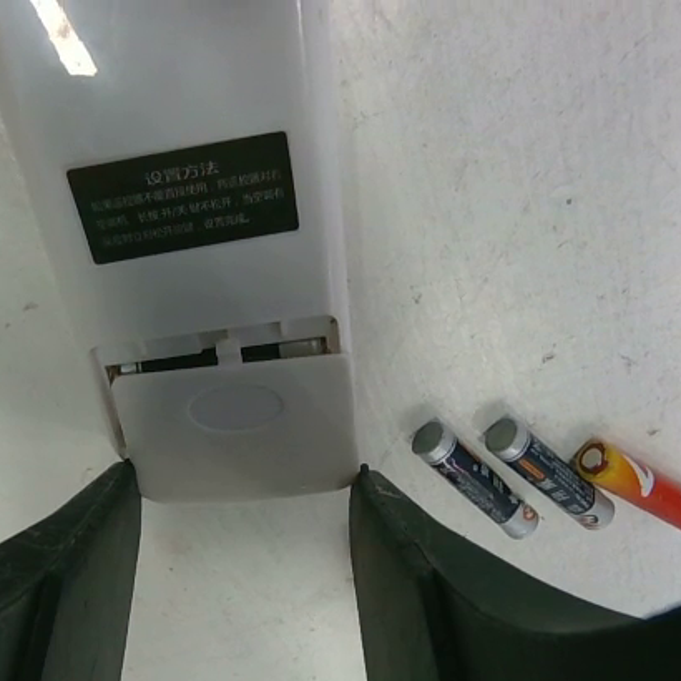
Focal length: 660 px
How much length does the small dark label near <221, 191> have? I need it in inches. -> approximately 1.4 inches
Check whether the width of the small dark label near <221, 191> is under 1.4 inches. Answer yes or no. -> yes
